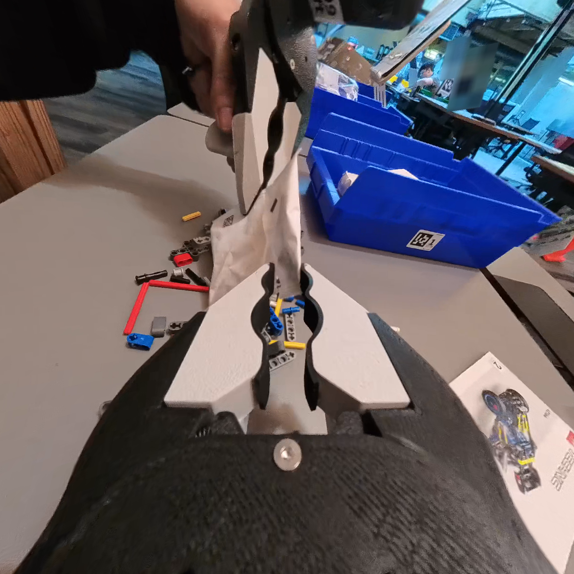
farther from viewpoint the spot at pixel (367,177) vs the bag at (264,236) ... the spot at pixel (367,177)
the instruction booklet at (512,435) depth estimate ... 19.3 cm
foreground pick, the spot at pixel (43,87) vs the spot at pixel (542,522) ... the spot at pixel (542,522)
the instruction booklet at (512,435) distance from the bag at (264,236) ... 25.1 cm
